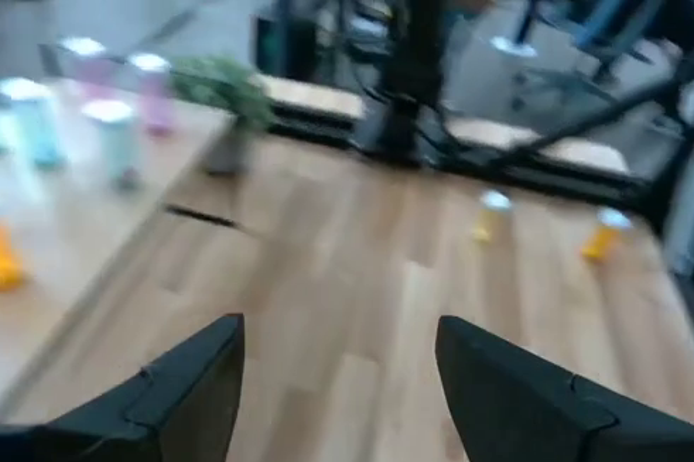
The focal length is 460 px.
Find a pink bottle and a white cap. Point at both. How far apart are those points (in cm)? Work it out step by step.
Pink bottle: at (150, 65), depth ≈ 37.5 cm
White cap: at (112, 112), depth ≈ 31.6 cm
Offset across the image ≈ 5.7 cm
Depth offset = 37.5 - 31.6 = 5.9 cm
Straight-line distance = sqrt(offset across the image^2 + depth offset^2) = sqrt(5.7^2 + 5.9^2) = 8.2 cm
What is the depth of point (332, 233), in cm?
55.4
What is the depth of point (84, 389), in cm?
39.0
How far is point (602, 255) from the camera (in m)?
0.560
